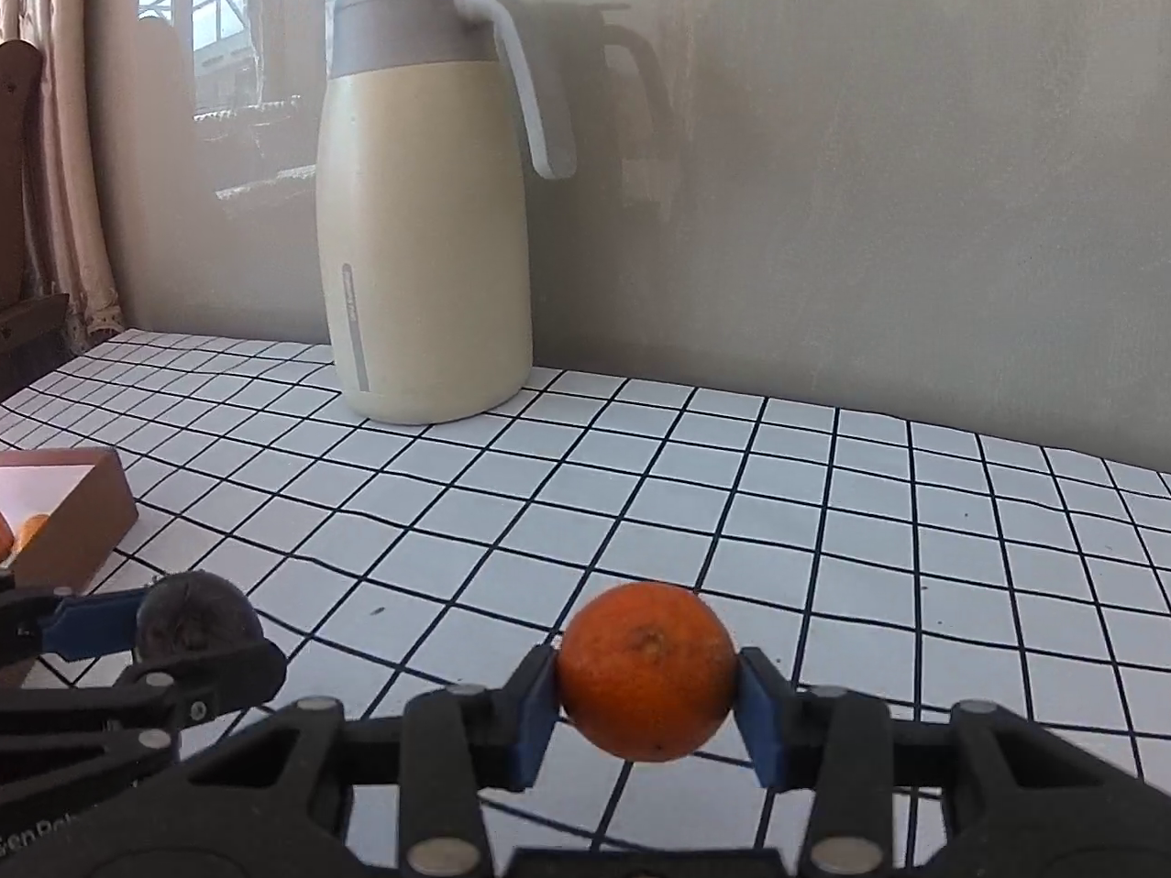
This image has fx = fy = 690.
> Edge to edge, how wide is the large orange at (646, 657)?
3.3cm
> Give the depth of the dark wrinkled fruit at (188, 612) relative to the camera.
15.9cm
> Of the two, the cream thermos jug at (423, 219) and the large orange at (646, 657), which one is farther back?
the cream thermos jug
